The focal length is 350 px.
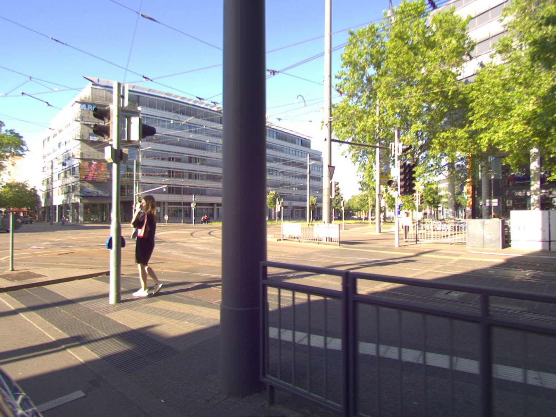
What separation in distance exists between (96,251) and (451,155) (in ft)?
85.9

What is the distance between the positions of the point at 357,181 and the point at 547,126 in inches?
1318

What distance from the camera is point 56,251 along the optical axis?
14767mm

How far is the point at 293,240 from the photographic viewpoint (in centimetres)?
1801

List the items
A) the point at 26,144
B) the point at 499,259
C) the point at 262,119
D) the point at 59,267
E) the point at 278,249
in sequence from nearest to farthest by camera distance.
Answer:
the point at 262,119 → the point at 59,267 → the point at 499,259 → the point at 278,249 → the point at 26,144

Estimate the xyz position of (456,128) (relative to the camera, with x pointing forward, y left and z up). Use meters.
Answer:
(32.57, -16.71, 7.34)

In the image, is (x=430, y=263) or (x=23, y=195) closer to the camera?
(x=430, y=263)

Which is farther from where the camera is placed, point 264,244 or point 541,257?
point 264,244

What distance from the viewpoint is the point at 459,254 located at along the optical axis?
12.0 metres

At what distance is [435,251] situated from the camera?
43.3ft

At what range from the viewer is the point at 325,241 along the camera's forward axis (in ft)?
58.9

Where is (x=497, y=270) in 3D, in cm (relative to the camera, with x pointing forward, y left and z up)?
(928, -585, -161)

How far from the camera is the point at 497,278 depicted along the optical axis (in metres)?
7.96

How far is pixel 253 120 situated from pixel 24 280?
691 cm

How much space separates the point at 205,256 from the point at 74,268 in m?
4.30

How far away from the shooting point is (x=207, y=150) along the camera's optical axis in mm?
76657

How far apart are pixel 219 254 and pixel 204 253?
35.2 inches

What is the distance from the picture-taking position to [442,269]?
9.26 m

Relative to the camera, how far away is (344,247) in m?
15.7

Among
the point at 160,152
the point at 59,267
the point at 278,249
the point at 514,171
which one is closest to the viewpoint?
the point at 59,267

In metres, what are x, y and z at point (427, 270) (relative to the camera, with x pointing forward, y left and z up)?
(9.10, -3.92, -1.58)

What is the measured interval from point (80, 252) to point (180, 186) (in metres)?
59.6

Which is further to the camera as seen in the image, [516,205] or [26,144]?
[26,144]
